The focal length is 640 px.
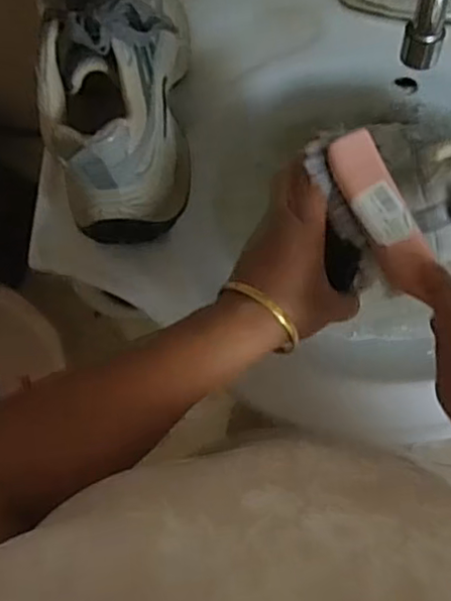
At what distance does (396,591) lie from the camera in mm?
193

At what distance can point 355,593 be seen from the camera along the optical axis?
191 millimetres

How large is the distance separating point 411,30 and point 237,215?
254 millimetres

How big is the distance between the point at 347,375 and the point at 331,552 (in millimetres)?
358

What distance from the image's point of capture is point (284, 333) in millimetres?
411

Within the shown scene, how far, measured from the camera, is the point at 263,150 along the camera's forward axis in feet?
2.006

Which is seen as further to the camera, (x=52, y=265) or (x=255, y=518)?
(x=52, y=265)

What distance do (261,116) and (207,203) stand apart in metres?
0.089

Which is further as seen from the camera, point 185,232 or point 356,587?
point 185,232

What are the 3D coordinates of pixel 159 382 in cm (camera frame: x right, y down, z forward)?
(-3.7, 4.7, 36.2)

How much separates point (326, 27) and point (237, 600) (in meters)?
0.526

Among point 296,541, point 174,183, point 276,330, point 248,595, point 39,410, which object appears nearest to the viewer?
point 248,595

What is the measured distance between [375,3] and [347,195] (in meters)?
0.223

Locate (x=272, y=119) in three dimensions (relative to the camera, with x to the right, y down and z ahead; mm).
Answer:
(44, -158, 603)

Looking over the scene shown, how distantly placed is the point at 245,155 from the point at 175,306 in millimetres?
156

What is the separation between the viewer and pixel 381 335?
1.952 ft

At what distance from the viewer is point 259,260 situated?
439mm

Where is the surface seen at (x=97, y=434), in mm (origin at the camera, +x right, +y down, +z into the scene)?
(-67, 70, 330)

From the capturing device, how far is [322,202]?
43.7cm

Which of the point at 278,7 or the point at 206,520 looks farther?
the point at 278,7

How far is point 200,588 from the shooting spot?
183mm

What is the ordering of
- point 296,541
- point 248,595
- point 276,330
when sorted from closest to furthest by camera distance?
point 248,595 < point 296,541 < point 276,330

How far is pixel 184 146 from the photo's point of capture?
57.2cm
